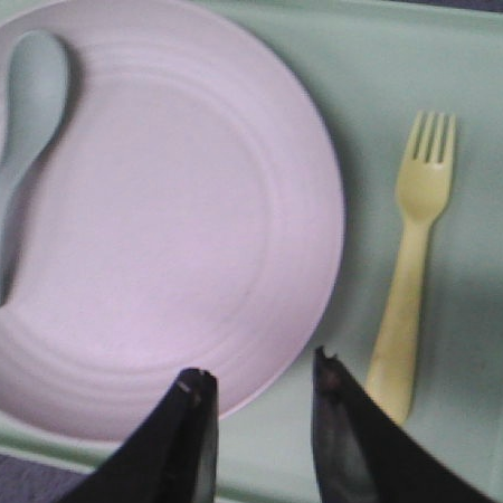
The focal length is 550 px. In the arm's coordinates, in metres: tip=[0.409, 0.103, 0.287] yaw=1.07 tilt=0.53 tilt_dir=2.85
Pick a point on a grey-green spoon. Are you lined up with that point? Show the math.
Grey-green spoon: pixel (16, 146)
Where the gripper would land: (304, 367)
Error right in the image ≈ -0.144 m
Error up in the image ≈ 0.116 m
Image right, in the arm's axes = (cos(yaw), sin(yaw)) = (cos(1.07), sin(1.07)) = (0.480, 0.877)
Image up, in the arm's axes = (-sin(yaw), cos(yaw)) = (-0.877, 0.480)
Move = error right × image right + error up × image up = -0.144 × (0.480, 0.877) + 0.116 × (-0.877, 0.480) = (-0.171, -0.071) m
New position = tip + move = (0.409, 0.103) + (-0.171, -0.071) = (0.238, 0.032) m
Distance to move = √((-0.171)² + (-0.071)²) = 0.185 m
Lined up (within 0.02 m)? 0.185 ≥ 0.02, so no
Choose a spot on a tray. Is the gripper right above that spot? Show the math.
Tray: pixel (480, 134)
Where the gripper would land: (304, 367)
Error right in the image ≈ 0.091 m
Error up in the image ≈ 0.113 m
Image right, in the arm's axes = (cos(yaw), sin(yaw)) = (cos(1.07), sin(1.07)) = (0.480, 0.877)
Image up, in the arm's axes = (-sin(yaw), cos(yaw)) = (-0.877, 0.480)
Move = error right × image right + error up × image up = 0.091 × (0.480, 0.877) + 0.113 × (-0.877, 0.480) = (-0.055, 0.134) m
New position = tip + move = (0.409, 0.103) + (-0.055, 0.134) = (0.354, 0.237) m
Distance to move = √((-0.055)² + 0.134²) = 0.145 m
Lined up (within 0.02 m)? 0.145 ≥ 0.02, so no
